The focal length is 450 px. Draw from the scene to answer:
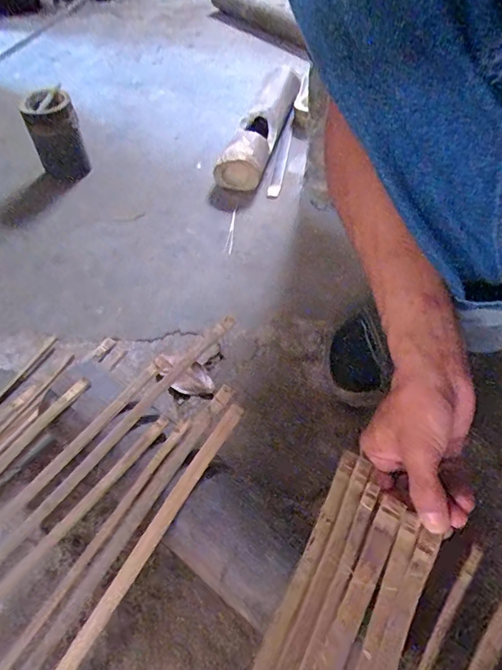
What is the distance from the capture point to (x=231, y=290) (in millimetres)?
580

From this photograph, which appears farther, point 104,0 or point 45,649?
point 104,0

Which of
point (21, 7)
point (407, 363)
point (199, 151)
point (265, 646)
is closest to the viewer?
point (265, 646)

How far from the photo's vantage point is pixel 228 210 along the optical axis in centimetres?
67.1

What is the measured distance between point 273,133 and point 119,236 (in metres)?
0.30

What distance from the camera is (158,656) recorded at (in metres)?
0.35

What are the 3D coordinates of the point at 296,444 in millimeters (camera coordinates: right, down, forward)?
(44, 106, 439)

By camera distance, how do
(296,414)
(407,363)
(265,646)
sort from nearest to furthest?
(265,646)
(407,363)
(296,414)

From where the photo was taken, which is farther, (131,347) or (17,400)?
(131,347)

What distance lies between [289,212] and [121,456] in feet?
1.43

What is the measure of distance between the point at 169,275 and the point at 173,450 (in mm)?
293

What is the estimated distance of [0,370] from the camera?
514 millimetres

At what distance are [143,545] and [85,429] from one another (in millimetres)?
111

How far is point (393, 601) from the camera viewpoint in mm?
288

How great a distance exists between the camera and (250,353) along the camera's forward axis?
51.6 centimetres

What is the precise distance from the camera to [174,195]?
71.1 centimetres

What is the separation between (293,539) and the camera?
0.33 m

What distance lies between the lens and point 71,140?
0.70 metres

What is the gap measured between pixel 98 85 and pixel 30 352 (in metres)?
0.59

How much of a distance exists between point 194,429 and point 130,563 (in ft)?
0.34

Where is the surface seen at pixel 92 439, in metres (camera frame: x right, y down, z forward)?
(-0.132, 0.087, 0.379)

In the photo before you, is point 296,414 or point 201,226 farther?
point 201,226

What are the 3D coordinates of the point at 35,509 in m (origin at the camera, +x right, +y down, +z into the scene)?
(-0.169, 0.136, 0.356)
